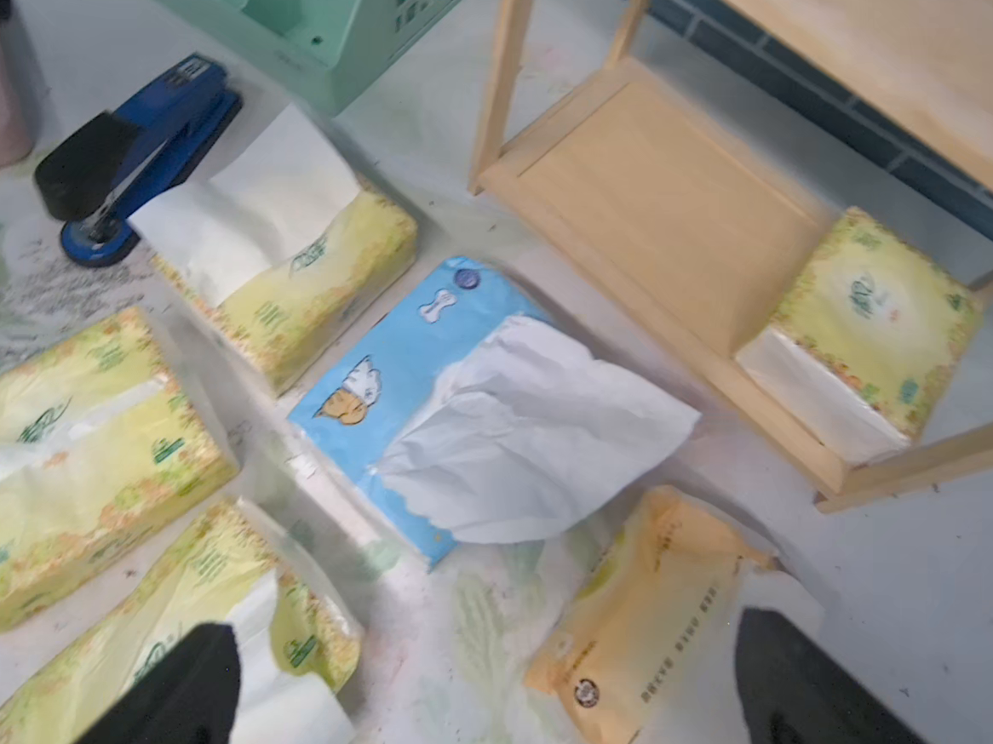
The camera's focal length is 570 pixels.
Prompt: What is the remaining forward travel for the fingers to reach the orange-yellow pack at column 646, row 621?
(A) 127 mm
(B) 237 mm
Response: A

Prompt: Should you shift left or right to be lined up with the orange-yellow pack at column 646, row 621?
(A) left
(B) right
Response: B

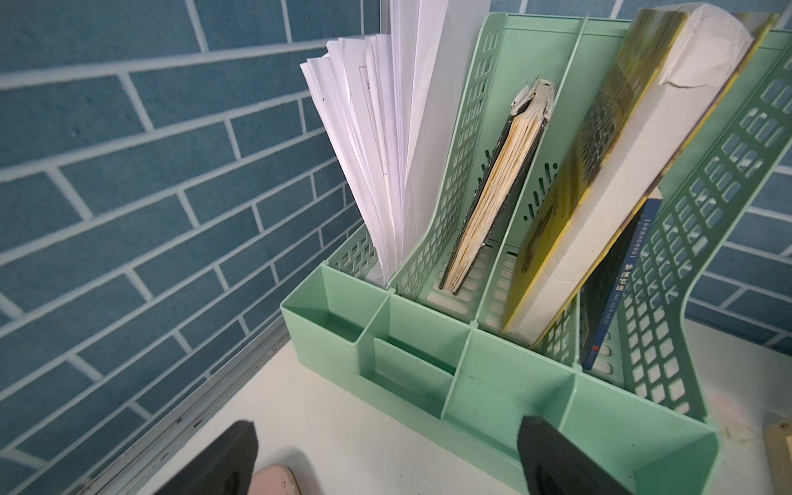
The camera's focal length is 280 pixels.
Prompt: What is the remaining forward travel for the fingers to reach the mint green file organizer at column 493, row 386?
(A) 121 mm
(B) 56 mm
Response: A

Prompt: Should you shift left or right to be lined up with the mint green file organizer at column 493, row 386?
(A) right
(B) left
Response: A

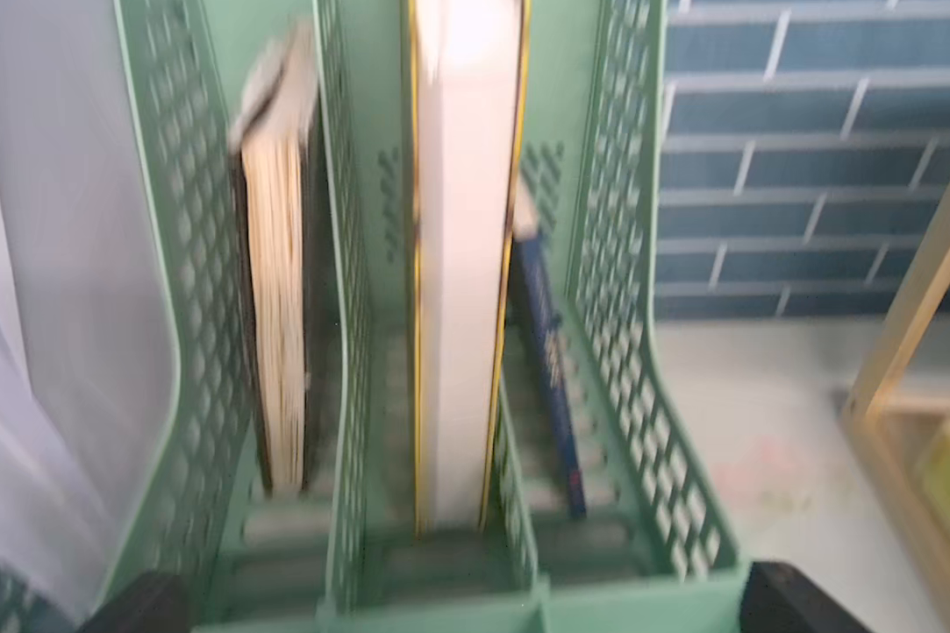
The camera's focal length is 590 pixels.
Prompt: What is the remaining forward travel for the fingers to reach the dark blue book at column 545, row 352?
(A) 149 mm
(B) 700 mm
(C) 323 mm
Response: A

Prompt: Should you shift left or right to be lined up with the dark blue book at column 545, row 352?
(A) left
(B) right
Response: B

